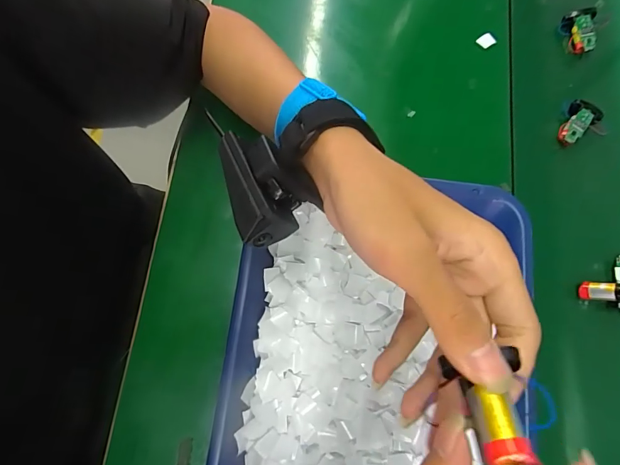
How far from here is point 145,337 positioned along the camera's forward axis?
35.4cm

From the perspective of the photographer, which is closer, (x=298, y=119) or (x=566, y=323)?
(x=298, y=119)

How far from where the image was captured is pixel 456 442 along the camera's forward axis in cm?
14.2

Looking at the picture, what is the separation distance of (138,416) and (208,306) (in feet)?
0.346

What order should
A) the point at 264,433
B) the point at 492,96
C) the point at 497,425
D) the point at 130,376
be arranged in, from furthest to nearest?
the point at 492,96, the point at 130,376, the point at 264,433, the point at 497,425

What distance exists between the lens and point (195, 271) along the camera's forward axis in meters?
0.369

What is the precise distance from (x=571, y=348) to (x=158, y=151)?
1.655ft

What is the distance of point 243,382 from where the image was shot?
31.0 cm

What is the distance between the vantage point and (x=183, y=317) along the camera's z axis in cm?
36.1

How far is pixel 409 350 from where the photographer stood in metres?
0.200

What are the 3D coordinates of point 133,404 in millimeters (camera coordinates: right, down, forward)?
(-150, 147, 327)

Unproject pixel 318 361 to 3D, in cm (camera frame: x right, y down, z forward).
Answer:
(0.7, 10.9, 32.2)

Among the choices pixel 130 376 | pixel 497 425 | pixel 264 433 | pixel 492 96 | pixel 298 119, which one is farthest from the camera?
pixel 492 96

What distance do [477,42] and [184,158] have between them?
34.7 centimetres

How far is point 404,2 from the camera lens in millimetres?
445

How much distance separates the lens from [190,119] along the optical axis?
13.99 inches

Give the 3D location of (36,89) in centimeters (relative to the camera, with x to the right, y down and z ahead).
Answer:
(-15.1, -7.9, 21.8)

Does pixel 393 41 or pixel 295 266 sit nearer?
pixel 295 266

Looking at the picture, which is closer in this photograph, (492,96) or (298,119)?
(298,119)

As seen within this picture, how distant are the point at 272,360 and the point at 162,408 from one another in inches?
4.06

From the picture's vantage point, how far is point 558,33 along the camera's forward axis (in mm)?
440

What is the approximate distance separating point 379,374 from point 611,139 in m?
0.391

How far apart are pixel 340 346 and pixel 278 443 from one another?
9.1 centimetres
